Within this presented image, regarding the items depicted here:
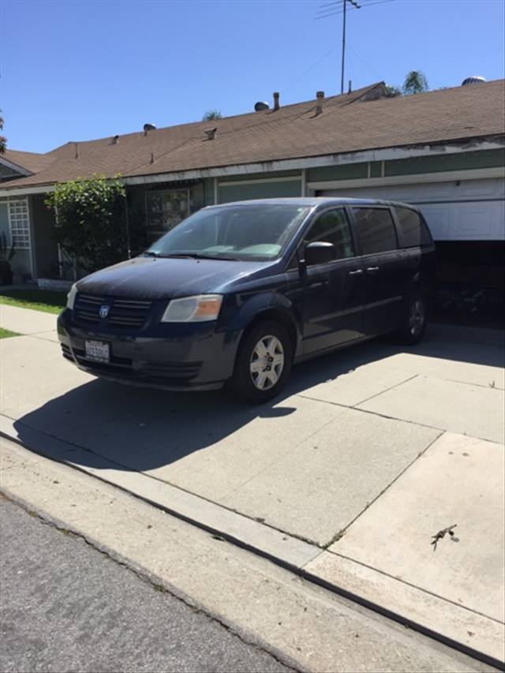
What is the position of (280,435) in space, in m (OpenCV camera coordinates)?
(0.23, 0.82, 4.67)

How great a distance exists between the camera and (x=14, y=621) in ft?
8.77

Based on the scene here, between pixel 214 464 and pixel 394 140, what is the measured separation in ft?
23.2

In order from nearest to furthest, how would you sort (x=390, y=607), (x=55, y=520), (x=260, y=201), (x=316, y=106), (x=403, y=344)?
(x=390, y=607) → (x=55, y=520) → (x=260, y=201) → (x=403, y=344) → (x=316, y=106)

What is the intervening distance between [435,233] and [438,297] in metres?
2.98

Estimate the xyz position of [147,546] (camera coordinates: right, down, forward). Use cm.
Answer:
(-60, 121, 325)

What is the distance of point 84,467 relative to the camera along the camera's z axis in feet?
14.0

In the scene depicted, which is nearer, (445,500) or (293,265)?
(445,500)

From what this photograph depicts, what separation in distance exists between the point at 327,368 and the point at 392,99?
9781 millimetres

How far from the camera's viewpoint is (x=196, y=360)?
15.1ft

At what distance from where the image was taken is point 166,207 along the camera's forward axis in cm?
1366

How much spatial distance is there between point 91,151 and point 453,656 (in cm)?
2026

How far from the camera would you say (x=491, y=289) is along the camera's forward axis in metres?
12.1

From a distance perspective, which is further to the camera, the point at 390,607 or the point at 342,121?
the point at 342,121

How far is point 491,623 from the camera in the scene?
103 inches

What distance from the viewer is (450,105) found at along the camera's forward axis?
444 inches

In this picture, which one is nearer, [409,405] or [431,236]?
[409,405]

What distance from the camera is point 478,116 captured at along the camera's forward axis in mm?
9664

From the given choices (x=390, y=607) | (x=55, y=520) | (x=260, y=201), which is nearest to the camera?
(x=390, y=607)

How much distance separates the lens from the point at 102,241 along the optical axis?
43.0 ft

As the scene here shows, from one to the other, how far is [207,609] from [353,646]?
706mm

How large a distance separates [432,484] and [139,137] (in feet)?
59.6

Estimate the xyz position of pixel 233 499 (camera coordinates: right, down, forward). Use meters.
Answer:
(-0.13, 1.08, 3.73)
